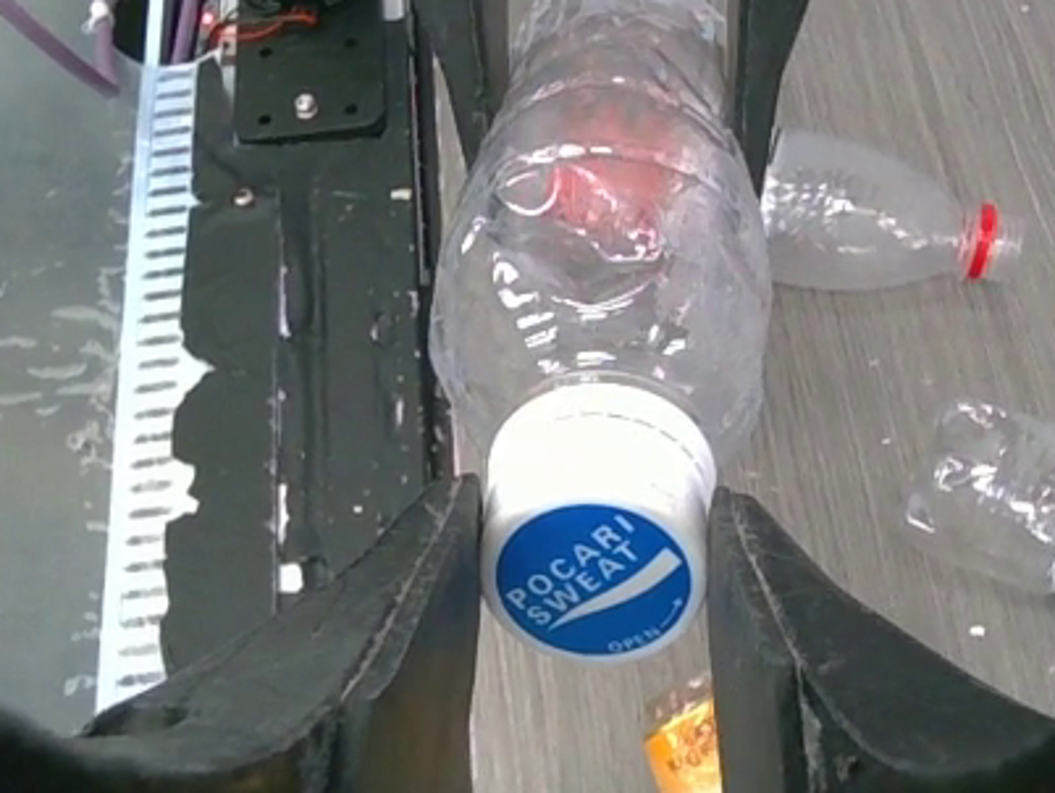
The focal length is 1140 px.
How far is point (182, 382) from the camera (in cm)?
47.3
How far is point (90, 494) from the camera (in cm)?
45.3
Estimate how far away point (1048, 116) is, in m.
0.518
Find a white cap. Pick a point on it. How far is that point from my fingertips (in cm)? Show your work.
Where the fingertips would meet: pixel (591, 510), depth ≈ 14.9 cm
White cap: pixel (597, 463), depth ≈ 14.1 cm
Forward = object depth − fingertip depth = 14.1 − 14.9 = -0.8 cm
Right of the fingertips ≈ 0.1 cm
Down from the fingertips ≈ -0.7 cm
Distance = √(forward² + right² + down²) = √((-0.8)² + 0.1² + (-0.7)²) = 1.1 cm
